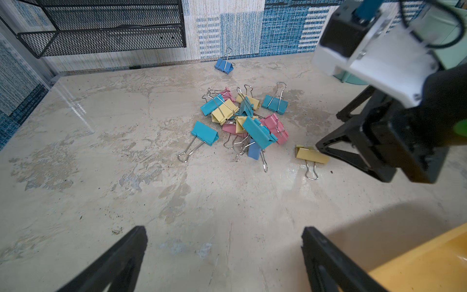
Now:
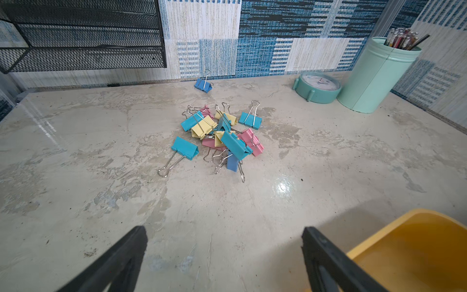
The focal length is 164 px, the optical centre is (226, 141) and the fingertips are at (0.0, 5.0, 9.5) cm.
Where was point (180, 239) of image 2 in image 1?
[200, 225]
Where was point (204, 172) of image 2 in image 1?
[224, 159]
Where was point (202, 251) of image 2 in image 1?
[221, 239]
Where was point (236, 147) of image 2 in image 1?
[259, 134]
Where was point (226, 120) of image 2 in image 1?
[248, 104]
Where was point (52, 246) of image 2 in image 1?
[85, 222]
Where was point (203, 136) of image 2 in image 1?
[223, 121]
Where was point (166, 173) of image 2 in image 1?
[185, 158]
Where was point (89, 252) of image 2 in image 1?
[116, 230]
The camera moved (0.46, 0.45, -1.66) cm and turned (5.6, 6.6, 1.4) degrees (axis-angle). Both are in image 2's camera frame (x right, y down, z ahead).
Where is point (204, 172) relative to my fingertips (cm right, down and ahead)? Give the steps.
Same point in image 1: (224, 159)
Lens distortion: small
Without the rotation = (224, 159) rotated by (-5.6, -6.6, -1.4) degrees = (205, 176)
Shift in y = 176 - 172 = 4 px, too small to triangulate
Estimated depth ~ 29.6 cm
Right of the camera ~ -4.0 cm
Down from the camera ~ 5.2 cm
From the fingertips = (right, down, depth) - fingertips = (-4.0, 5.2, 29.6) - (0.0, 5.0, 9.5) = (-4.0, 0.2, 20.1) cm
Between the fingers? no
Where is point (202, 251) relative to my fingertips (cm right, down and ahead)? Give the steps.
Same point in image 1: (221, 239)
Lens distortion: small
Without the rotation = (221, 239) rotated by (-5.6, -6.6, -1.4) degrees = (204, 264)
Shift in y = 264 - 251 = 13 px
Pixels from centre = 264 - 141 = 123 px
Depth = (focal length * move down - pixels from centre * move ahead) / shift = (164 * 0.45 - 123 * (-1.66)) / 13 = (73.8 - (-204.18)) / 13 = 277.98 / 13 = 21.4 cm
Right of the camera ~ -3.1 cm
Down from the camera ~ 13.5 cm
From the fingertips = (right, down, depth) - fingertips = (-3.1, 13.5, 21.4) - (0.0, 5.0, 9.5) = (-3.1, 8.5, 11.9) cm
Between the fingers? no
